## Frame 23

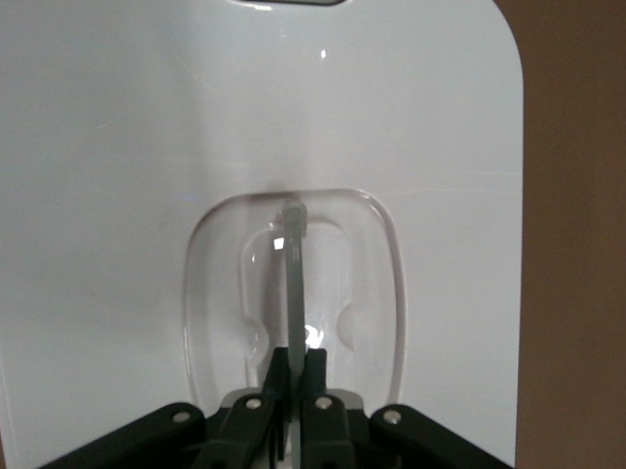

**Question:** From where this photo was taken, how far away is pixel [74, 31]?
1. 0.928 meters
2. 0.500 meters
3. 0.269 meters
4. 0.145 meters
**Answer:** 4. 0.145 meters

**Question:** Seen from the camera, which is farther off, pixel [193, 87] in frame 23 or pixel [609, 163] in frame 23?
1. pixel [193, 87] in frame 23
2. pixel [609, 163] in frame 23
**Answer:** 2. pixel [609, 163] in frame 23

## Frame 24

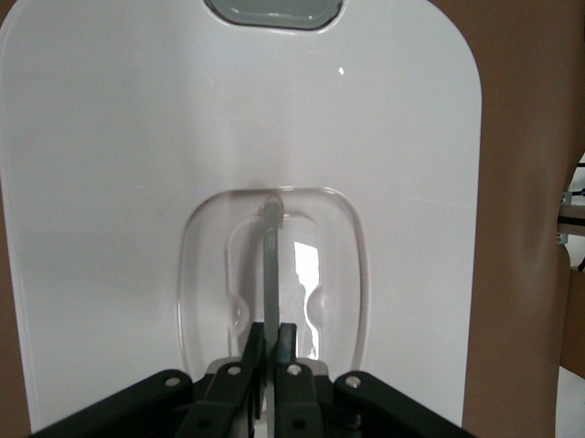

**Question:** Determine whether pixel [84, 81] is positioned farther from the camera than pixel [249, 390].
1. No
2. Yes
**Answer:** 2. Yes

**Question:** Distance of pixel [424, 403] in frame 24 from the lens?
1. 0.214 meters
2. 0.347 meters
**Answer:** 1. 0.214 meters

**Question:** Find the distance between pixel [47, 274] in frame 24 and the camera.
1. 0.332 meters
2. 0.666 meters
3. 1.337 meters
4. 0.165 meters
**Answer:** 4. 0.165 meters

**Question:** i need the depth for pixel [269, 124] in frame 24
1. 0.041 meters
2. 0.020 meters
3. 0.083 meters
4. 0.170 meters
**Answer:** 4. 0.170 meters

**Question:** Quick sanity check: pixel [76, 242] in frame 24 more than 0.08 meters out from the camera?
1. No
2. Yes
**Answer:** 2. Yes

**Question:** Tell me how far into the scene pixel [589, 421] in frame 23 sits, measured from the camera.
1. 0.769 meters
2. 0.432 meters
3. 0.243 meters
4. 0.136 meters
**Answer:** 2. 0.432 meters

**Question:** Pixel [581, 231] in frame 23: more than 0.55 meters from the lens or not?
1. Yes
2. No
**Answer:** 2. No

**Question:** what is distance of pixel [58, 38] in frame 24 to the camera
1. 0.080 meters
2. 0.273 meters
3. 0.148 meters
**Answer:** 3. 0.148 meters

